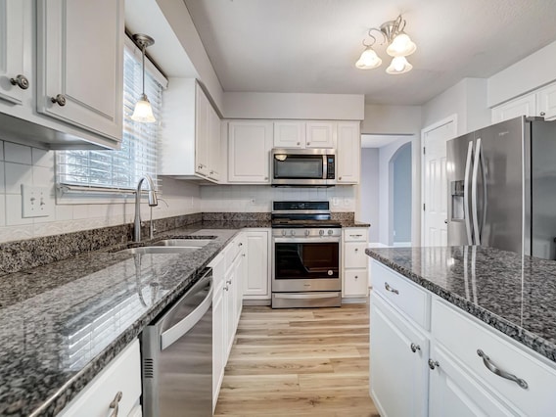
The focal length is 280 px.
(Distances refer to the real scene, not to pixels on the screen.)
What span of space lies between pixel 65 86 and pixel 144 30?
1004 millimetres

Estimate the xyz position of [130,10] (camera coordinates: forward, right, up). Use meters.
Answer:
(1.42, -0.73, 0.99)

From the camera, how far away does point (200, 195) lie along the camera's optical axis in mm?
3483

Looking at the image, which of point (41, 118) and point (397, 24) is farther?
point (397, 24)

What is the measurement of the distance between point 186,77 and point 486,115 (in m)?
2.98

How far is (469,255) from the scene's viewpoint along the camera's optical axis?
1.24m

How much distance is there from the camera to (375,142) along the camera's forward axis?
6142 millimetres

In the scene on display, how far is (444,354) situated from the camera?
2.81 feet

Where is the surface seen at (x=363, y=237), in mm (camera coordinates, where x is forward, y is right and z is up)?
(3025, 948, -318)

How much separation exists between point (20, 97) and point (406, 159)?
21.6 feet

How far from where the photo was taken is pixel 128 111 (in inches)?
70.8

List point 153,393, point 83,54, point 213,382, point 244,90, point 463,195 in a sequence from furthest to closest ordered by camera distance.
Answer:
point 244,90, point 463,195, point 213,382, point 83,54, point 153,393

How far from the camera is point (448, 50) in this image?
229cm

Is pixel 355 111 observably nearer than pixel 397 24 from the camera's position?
No

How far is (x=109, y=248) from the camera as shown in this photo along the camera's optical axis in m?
1.46

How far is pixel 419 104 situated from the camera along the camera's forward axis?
11.8 ft

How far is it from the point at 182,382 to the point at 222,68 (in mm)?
2636

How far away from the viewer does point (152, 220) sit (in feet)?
6.34

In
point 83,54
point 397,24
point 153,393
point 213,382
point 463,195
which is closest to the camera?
point 153,393

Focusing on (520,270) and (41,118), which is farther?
(520,270)

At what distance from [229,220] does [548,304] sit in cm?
311

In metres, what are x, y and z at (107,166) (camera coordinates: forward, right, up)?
(1.56, -0.93, 0.23)

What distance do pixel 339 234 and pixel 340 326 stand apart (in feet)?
3.03
